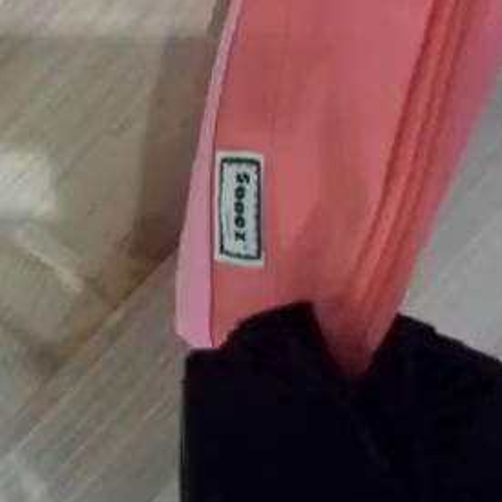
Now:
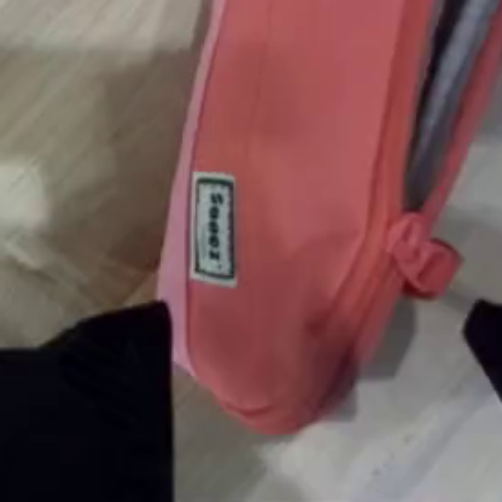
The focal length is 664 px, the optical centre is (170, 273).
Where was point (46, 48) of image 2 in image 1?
[54, 37]
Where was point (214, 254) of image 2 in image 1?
moved
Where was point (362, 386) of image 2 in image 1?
hidden
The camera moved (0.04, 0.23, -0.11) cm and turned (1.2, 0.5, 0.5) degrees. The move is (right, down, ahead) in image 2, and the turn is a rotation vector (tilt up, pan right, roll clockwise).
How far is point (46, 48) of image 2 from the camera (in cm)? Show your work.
Same point in image 1: (54, 37)
Lens distortion: small
With the camera's turn undone = (54, 37) rotated by (-1.2, -0.5, -0.5) degrees = (47, 53)
Shift in y = 53 - 48 = 5 px, too small to triangulate
Depth ≈ 23.7 cm
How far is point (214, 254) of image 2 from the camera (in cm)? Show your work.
Same point in image 1: it moved, so can't triangulate
Depth ≈ 21.7 cm
